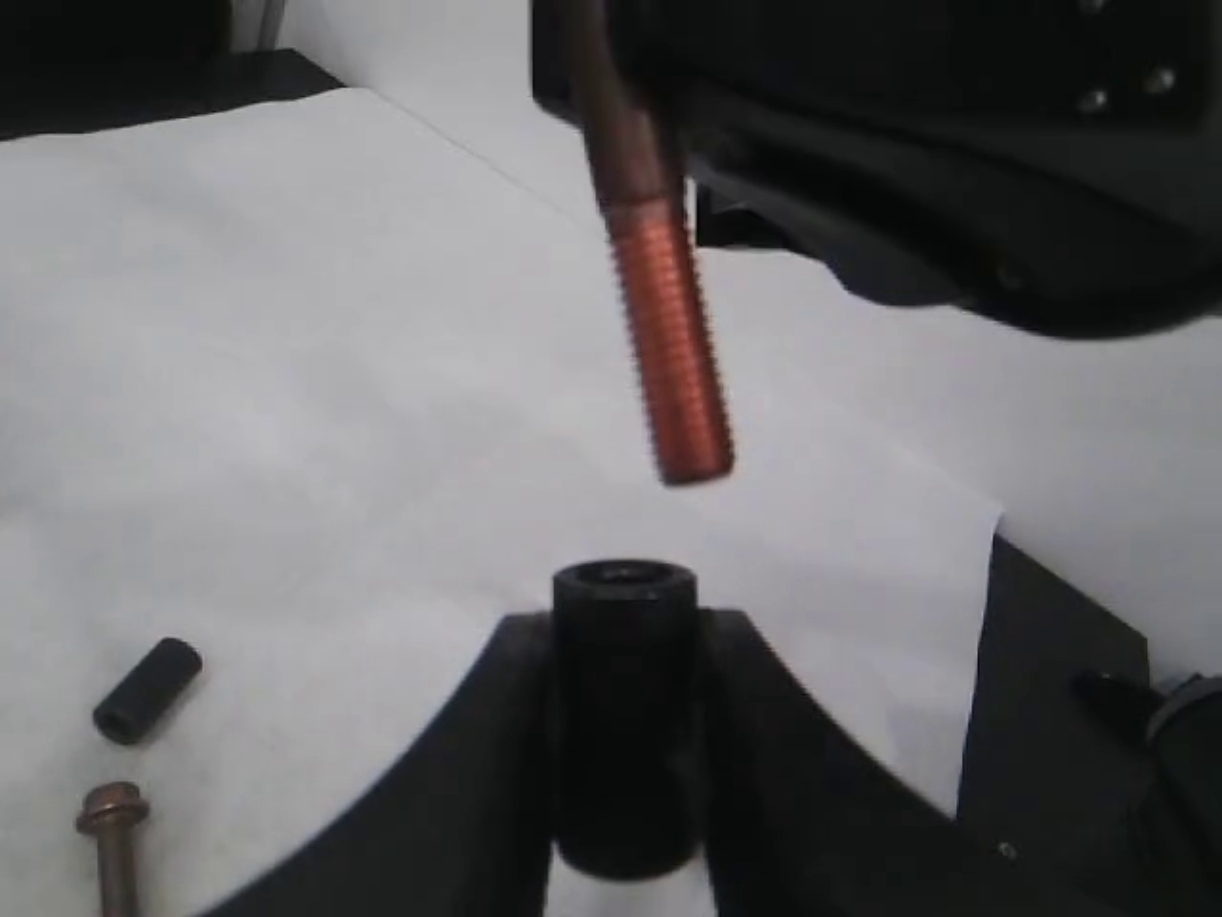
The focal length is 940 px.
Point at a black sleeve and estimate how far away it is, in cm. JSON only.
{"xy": [627, 604], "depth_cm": 10.5}
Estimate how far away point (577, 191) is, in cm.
70.6
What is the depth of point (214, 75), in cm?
66.7
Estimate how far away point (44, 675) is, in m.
0.319
